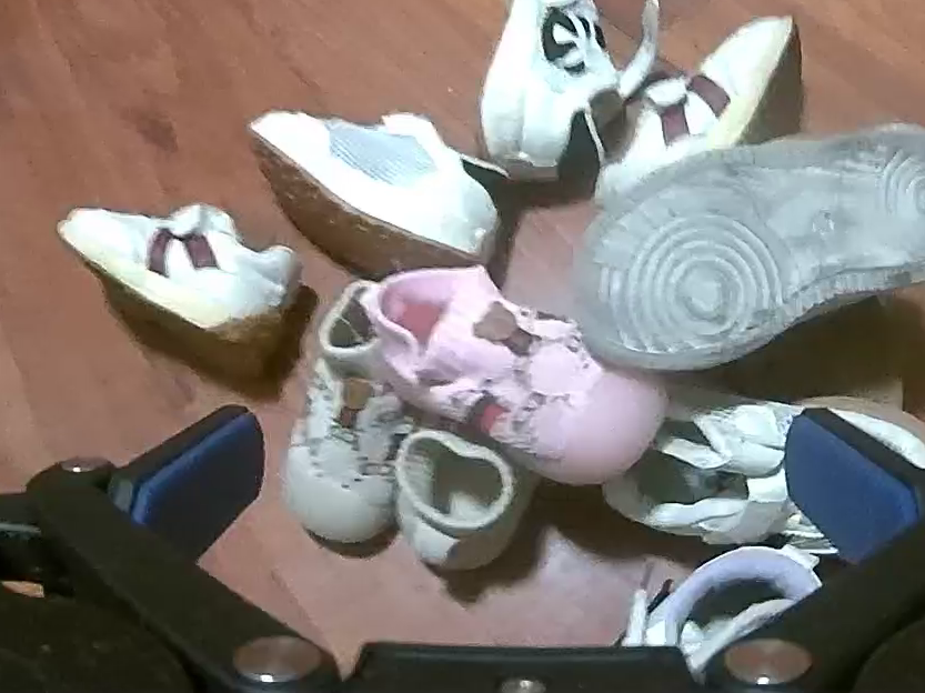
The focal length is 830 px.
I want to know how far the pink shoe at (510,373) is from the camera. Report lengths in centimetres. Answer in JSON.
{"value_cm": 32.8}

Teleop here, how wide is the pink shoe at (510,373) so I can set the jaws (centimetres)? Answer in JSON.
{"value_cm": 5.7}

